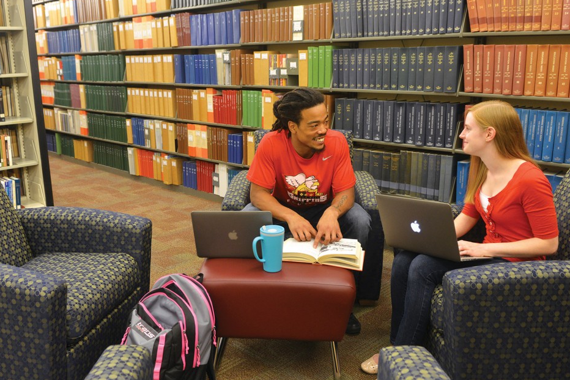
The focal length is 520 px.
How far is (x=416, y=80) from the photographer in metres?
3.11

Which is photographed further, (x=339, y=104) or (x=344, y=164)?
(x=339, y=104)

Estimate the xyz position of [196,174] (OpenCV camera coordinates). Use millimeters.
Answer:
(-815, -146, 4799)

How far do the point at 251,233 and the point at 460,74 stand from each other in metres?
1.76

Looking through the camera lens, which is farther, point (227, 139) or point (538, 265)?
point (227, 139)

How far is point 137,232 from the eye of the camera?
2061 millimetres

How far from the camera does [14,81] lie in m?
3.70

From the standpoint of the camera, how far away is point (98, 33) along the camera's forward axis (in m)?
5.62

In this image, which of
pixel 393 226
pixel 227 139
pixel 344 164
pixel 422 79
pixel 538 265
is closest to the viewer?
pixel 538 265

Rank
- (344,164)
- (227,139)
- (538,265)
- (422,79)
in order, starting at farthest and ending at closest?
(227,139)
(422,79)
(344,164)
(538,265)

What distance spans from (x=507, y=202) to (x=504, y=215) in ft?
0.17

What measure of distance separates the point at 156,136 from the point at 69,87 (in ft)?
6.50

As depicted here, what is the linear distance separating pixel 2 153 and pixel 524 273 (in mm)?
3450

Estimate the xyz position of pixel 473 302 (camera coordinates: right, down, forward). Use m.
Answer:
(0.51, 0.30, 1.41)

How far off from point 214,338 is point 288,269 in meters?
0.35

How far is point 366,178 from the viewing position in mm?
2728

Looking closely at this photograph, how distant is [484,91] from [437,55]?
0.34 metres

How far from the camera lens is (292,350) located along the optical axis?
85.4 inches

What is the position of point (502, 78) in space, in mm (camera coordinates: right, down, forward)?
(1164, -599, 2809)

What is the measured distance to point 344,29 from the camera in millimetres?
3402

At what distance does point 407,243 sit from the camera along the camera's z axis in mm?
1903

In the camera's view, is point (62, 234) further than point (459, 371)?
Yes

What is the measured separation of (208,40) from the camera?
4399mm
